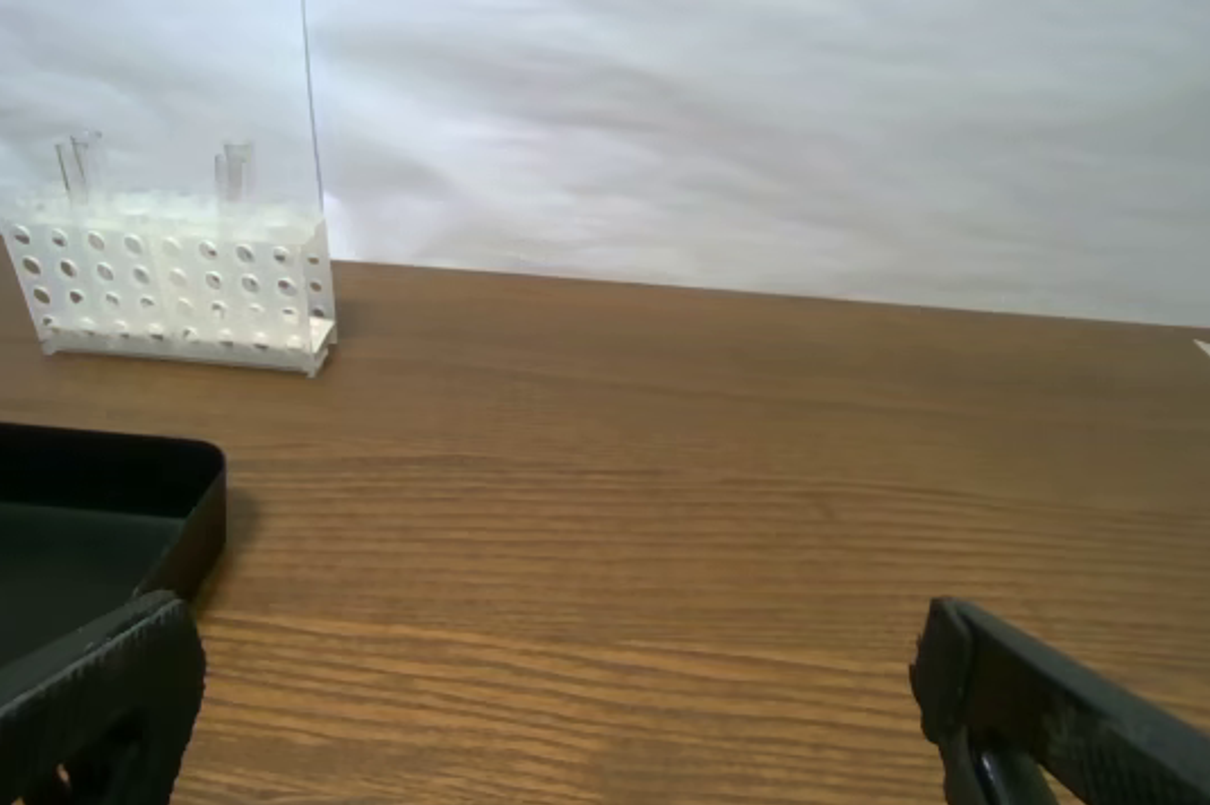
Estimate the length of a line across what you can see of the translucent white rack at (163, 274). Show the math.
Real size: about 18.7 cm
Opposite edges: (6, 238), (328, 263)
Size in pixels = sqrt((328 - 6)^2 + (263 - 238)^2) = 323 px
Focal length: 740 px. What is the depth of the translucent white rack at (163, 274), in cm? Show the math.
Distance from the camera = focal length * real size / size in pixels = 740 * 18.7 / 323 = 42.8 cm
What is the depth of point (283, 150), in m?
0.588
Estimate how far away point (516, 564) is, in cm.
34.4
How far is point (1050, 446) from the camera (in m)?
0.460
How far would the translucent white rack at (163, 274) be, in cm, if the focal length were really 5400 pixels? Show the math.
Distance from the camera = focal length * real size / size in pixels = 5400 * 18.7 / 323 = 312.6 cm
